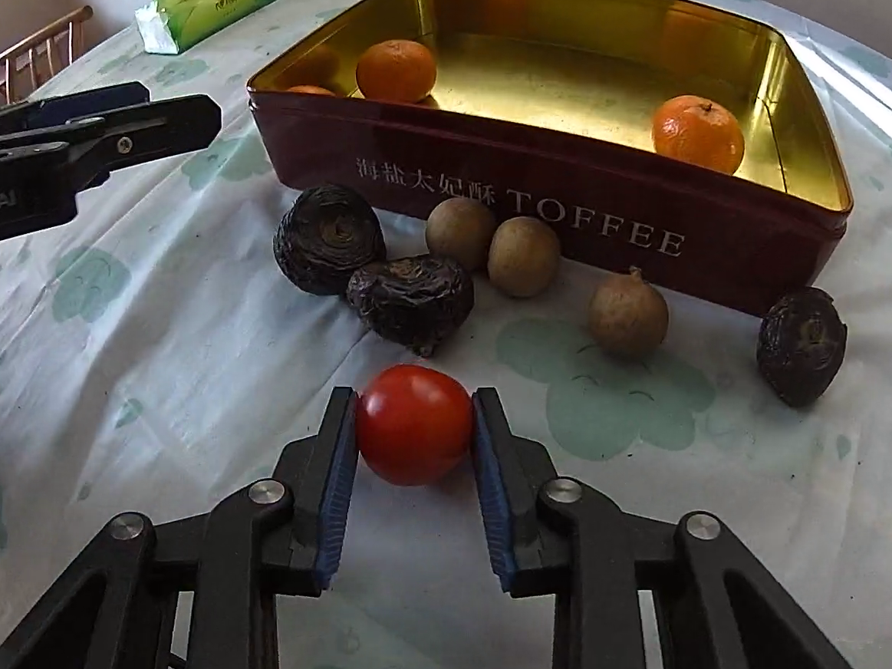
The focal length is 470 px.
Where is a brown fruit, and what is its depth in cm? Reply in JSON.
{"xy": [524, 249], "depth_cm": 14.1}
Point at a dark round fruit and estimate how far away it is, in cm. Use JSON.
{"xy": [329, 232], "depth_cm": 15.5}
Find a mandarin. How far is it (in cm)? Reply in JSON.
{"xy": [691, 128], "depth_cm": 15.9}
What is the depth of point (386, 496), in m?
0.119
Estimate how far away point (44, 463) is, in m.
0.131
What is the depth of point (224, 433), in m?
0.135
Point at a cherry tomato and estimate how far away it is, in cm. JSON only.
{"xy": [414, 416], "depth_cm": 10.4}
